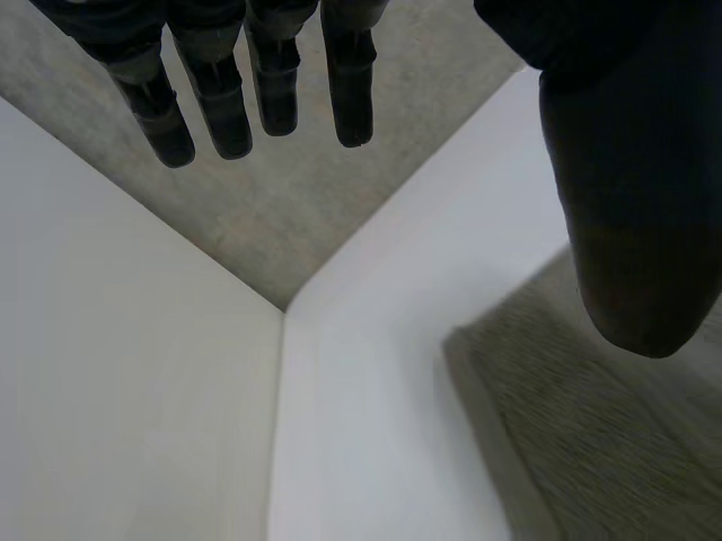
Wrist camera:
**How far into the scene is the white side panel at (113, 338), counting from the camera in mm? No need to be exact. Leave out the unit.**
365

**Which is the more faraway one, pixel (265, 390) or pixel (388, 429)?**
pixel (265, 390)

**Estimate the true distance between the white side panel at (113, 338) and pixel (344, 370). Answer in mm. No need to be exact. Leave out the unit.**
197

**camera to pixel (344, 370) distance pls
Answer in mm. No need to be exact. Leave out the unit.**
401

